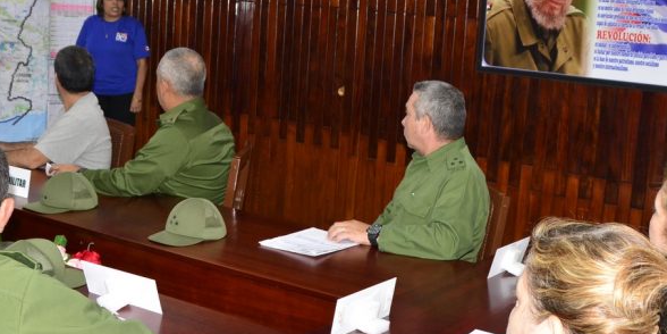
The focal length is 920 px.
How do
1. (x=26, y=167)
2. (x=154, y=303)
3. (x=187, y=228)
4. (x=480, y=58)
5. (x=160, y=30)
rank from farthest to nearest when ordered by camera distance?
(x=160, y=30) > (x=480, y=58) > (x=26, y=167) > (x=187, y=228) > (x=154, y=303)

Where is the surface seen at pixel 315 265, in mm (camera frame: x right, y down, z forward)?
(-56, 312, 2958)

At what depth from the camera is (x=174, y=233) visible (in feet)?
10.3

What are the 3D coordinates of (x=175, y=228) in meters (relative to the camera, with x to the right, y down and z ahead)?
(-0.53, 0.21, 3.12)

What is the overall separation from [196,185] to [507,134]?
2.08m

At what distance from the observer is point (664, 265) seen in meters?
1.28

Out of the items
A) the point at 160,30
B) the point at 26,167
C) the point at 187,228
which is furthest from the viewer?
the point at 160,30

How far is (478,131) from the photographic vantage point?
5.43 m

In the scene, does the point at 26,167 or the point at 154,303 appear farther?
the point at 26,167

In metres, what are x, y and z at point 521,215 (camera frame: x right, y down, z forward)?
(1.07, 0.27, 5.29)

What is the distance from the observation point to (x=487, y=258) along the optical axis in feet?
10.6

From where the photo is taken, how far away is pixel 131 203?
3651mm

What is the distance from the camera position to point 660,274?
4.12 ft

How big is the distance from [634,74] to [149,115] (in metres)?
3.80

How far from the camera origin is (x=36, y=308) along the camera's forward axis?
5.59ft

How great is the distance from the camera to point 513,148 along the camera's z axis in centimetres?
530

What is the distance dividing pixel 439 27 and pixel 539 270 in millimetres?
4339

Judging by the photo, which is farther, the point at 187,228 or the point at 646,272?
the point at 187,228

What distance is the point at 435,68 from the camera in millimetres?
5584

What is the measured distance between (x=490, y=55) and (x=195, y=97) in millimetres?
1995

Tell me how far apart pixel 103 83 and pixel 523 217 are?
3.27 metres

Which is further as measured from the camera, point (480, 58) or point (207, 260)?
point (480, 58)

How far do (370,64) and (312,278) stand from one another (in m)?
3.26
